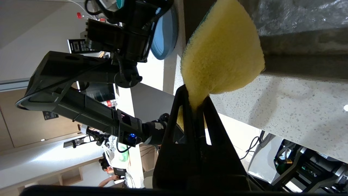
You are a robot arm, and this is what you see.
is the plate located at (x=163, y=35) nearer to camera compared to the surface at (x=290, y=120)
Reply YES or NO. Answer: NO
Which is the closer of the two, the surface at (x=39, y=134) or the surface at (x=338, y=29)? Answer: The surface at (x=338, y=29) is closest.
Between the surface at (x=128, y=107) and the surface at (x=320, y=104), what's closest to the camera? Answer: That would be the surface at (x=320, y=104).
Can you tell me whether the surface at (x=294, y=137) or the surface at (x=339, y=20) is closer to the camera? Answer: the surface at (x=294, y=137)
Distance of the surface at (x=290, y=120) relative to the plate located at (x=163, y=35), in cm? Answer: Looks like 41.4 cm.
how far is the surface at (x=294, y=137) from the surface at (x=128, y=107) in real life
Give it in cm. Answer: roughly 118.3 cm
